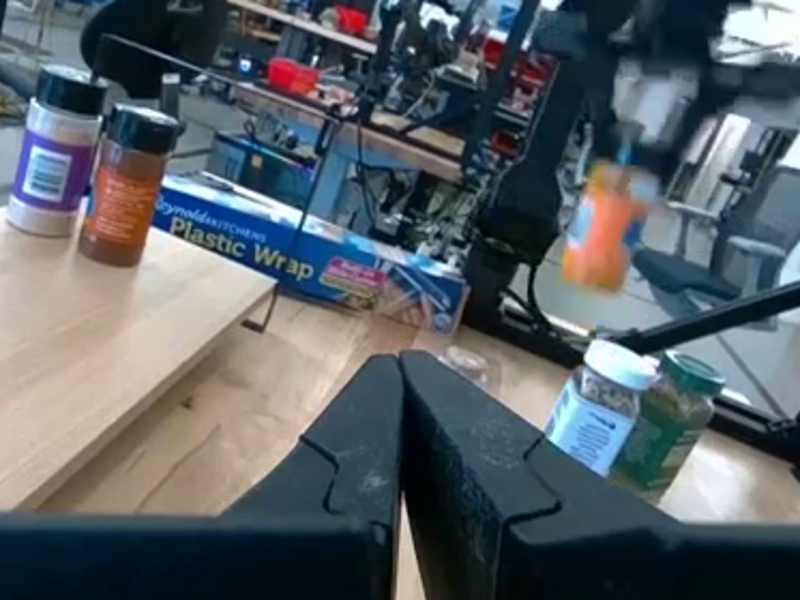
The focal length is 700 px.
**How far is the spice jar located at (138, 140) in front of your fingers, counting only the direction they point (centimeters)? Reply in plain English.**
Looking down the gripper's axis, the fingertips are behind the spice jar located at (138, 140) by 36.0 centimetres.

**Which direction and how far sideways to align the fingertips with the spice jar located at (138, 140) (centimeters)? Reply in plain English.**
With respect to the gripper tips, the lateral displacement of the spice jar located at (138, 140) is 13.5 centimetres to the left.

**side-to-side offset of the white-lidded jar located at (61, 112) from fingertips
Answer in centimeters. Reply in plain English.**
Measured sideways from the fingers, the position of the white-lidded jar located at (61, 112) is 18.7 centimetres to the left.

**Would a 50 centimetres advance of the TCP along its approach vector fall short of the white-lidded jar located at (61, 112)?**
No.

